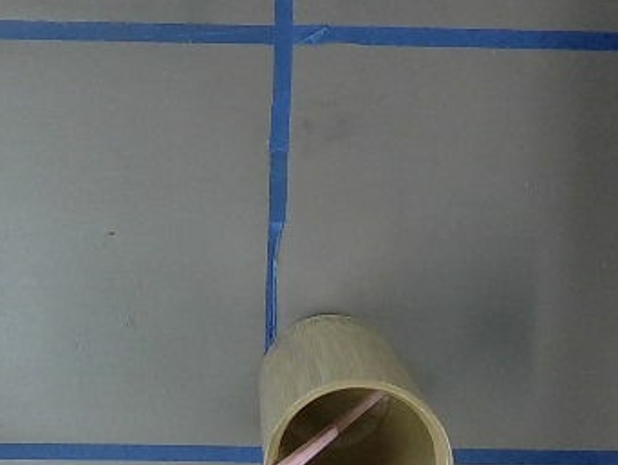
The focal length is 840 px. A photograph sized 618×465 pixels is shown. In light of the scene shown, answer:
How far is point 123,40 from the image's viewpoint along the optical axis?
1.491 feet

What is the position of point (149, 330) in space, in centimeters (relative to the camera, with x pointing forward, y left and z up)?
(47.5, 9.2, -5.6)

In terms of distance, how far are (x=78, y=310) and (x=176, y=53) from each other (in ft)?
0.505

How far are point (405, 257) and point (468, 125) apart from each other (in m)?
0.081

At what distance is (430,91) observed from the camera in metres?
0.467

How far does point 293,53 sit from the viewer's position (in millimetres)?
461

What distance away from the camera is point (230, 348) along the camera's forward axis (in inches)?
18.85

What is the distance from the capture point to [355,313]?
48.1cm

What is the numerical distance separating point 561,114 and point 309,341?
190mm

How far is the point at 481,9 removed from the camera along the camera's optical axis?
0.463 m

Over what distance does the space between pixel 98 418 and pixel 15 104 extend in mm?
185

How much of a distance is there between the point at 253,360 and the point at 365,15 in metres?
0.202

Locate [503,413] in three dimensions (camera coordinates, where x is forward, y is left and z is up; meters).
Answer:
(0.493, -0.115, -0.107)

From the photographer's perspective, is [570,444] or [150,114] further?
[570,444]

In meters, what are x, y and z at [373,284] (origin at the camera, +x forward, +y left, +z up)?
(0.479, -0.037, -0.030)

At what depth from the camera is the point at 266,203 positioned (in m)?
0.470

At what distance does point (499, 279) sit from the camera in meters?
0.483

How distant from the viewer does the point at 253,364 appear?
0.481 meters

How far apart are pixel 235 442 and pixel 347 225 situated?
0.472 feet

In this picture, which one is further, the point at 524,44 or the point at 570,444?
the point at 570,444
